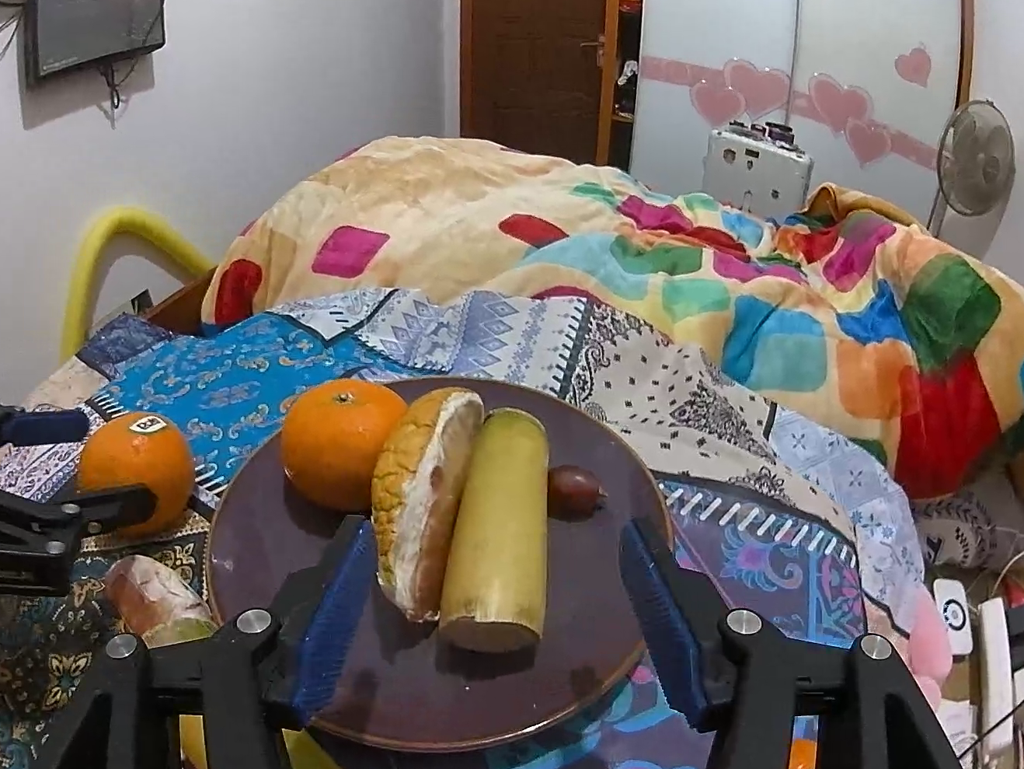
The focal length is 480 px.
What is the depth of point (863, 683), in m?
0.050
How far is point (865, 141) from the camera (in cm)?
122.2
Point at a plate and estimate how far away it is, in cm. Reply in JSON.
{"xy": [407, 690], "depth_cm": 14.2}
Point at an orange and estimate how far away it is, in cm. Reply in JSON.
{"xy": [334, 433], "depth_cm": 18.7}
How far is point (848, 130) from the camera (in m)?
1.232
